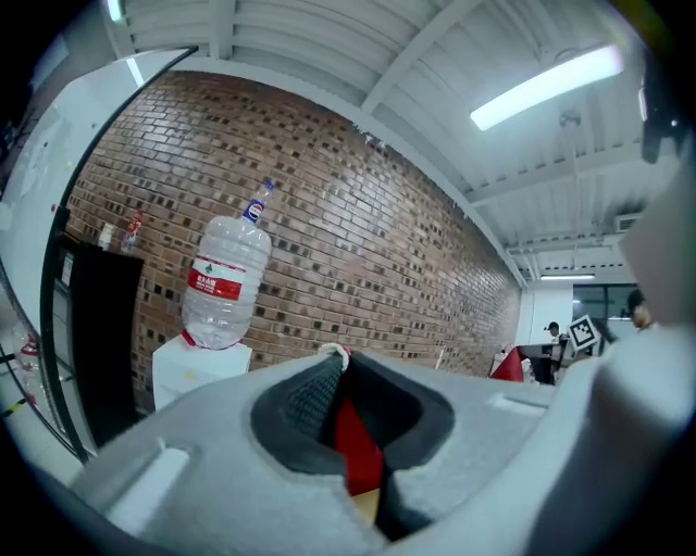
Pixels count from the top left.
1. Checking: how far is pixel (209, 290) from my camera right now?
40.2cm.
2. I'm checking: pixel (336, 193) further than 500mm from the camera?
Yes.
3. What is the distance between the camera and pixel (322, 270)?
91.2cm.
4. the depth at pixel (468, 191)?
183.6cm.
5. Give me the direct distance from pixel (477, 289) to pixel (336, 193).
198.4cm.
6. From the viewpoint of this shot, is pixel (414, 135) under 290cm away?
Yes.
